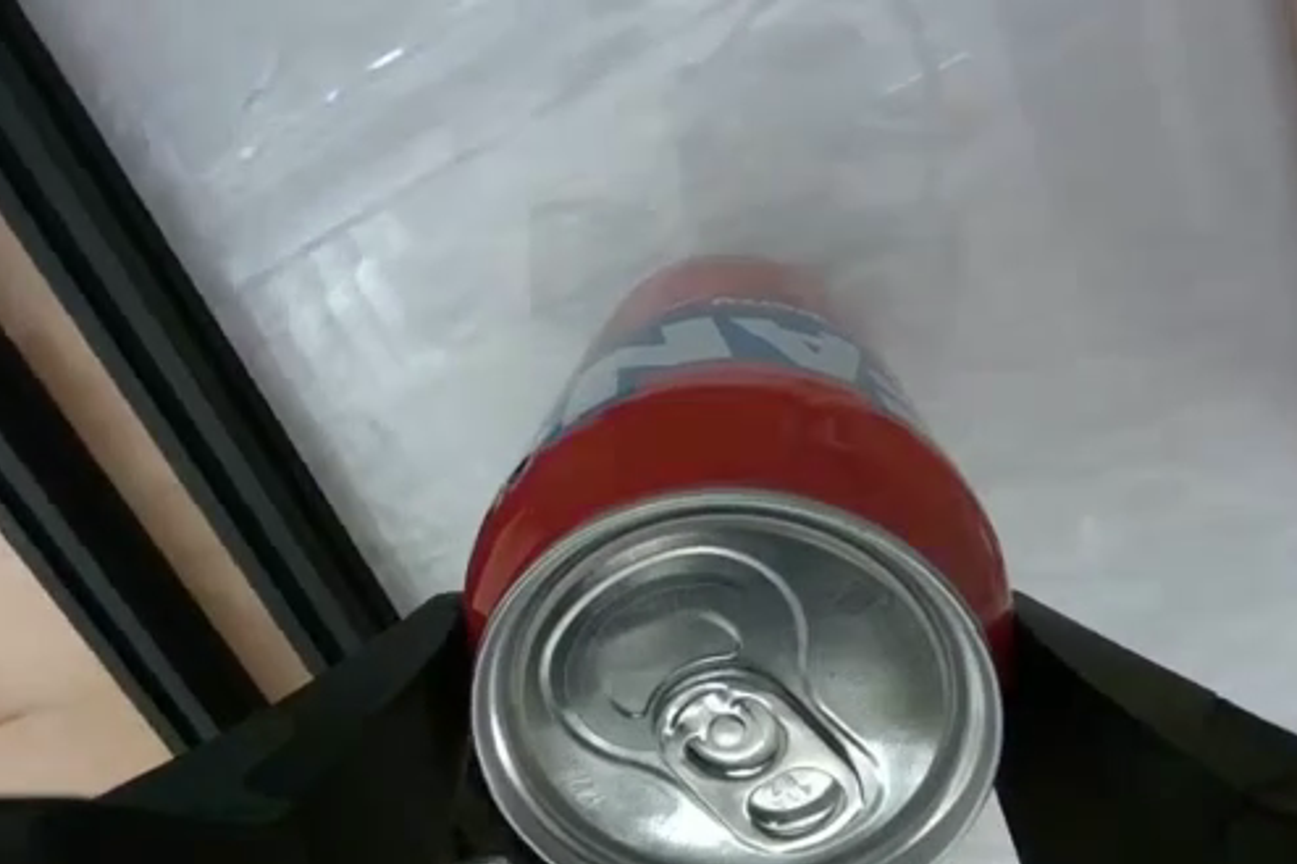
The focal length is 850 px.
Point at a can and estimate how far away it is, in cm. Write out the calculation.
Position in the image: (739, 594)
Endpoints: (465, 596), (1009, 604)
Size in the image = sqrt((1009 - 465)^2 + (604 - 596)^2) = 544 px
True size ≈ 5.5 cm
Distance from the camera = focal length * true size / size in the image = 850 * 5.5 / 544 = 8.6 cm
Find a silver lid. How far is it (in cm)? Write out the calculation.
Position in the image: (739, 694)
Endpoints: (473, 709), (999, 709)
Size in the image = 999 - 473 = 526 px
True size ≈ 5.2 cm
Distance from the camera = focal length * true size / size in the image = 850 * 5.2 / 526 = 8.4 cm
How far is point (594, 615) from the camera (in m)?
0.083
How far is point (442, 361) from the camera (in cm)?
21.3
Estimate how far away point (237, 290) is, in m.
0.212
